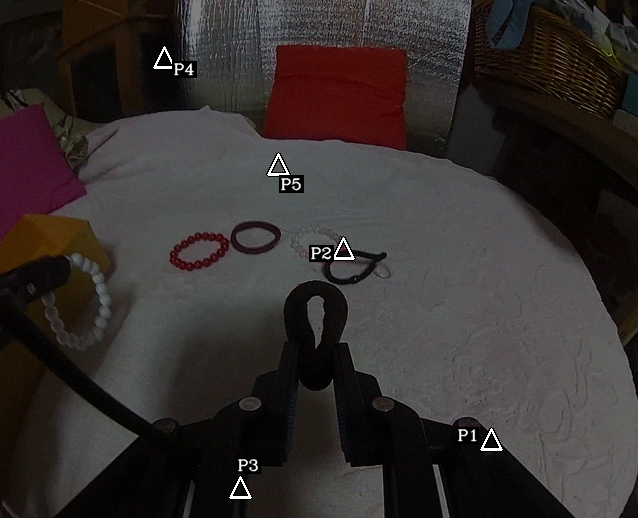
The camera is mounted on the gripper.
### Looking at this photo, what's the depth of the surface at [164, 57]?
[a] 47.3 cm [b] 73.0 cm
[b]

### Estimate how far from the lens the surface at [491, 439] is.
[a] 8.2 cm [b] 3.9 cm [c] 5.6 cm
[c]

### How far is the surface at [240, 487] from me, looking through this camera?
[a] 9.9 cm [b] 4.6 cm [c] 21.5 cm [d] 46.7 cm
[b]

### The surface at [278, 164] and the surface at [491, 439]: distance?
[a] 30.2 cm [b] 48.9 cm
[b]

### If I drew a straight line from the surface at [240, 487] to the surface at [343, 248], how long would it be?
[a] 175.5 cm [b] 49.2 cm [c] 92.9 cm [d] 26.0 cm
[d]

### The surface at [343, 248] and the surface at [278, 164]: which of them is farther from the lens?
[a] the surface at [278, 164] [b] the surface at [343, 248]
[a]

